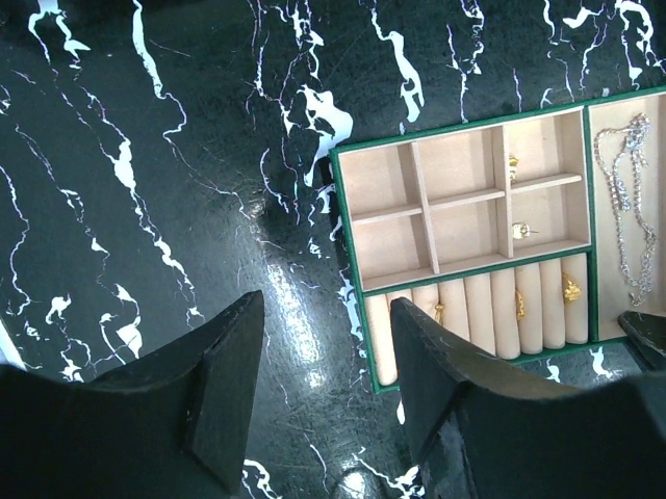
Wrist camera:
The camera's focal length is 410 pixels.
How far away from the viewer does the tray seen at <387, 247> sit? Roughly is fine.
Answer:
The tray seen at <387, 247> sits about 0.26m away.
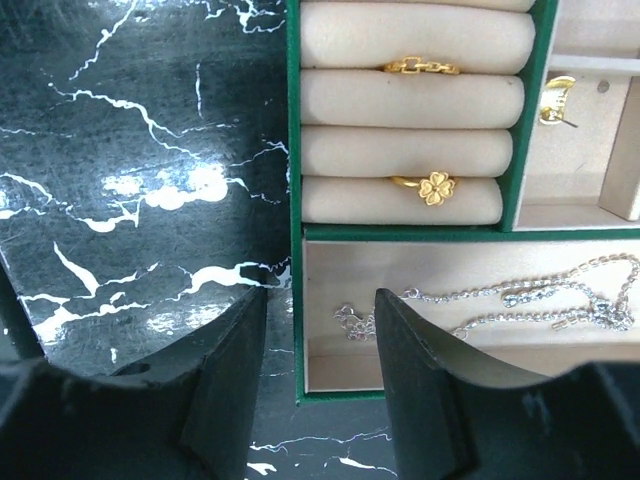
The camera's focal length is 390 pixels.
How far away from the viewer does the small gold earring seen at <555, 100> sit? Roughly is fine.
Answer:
The small gold earring seen at <555, 100> sits about 0.12m away.
